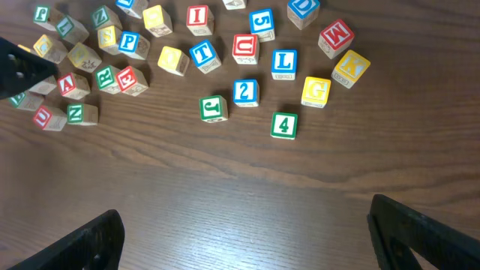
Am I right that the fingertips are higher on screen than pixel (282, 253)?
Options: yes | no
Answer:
yes
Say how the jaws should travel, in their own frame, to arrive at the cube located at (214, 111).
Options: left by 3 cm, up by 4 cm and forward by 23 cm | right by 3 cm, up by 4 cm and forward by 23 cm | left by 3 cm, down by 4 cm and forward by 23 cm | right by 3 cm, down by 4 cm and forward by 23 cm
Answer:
left by 3 cm, down by 4 cm and forward by 23 cm
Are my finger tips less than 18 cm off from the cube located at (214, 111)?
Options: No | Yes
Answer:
No
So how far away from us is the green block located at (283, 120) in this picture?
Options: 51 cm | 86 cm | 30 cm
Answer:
30 cm
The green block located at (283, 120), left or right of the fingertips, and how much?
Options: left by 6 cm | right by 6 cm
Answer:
right by 6 cm
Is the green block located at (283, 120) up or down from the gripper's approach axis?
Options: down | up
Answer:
down
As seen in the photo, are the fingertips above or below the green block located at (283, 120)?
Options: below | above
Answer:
below
